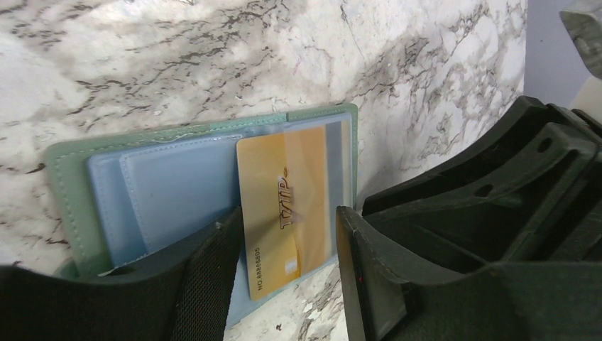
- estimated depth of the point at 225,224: 11.4 cm
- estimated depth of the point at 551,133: 13.7 cm
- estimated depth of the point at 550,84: 48.5 cm
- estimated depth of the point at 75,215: 11.0 cm
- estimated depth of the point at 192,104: 13.2 cm
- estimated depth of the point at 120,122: 11.5 cm
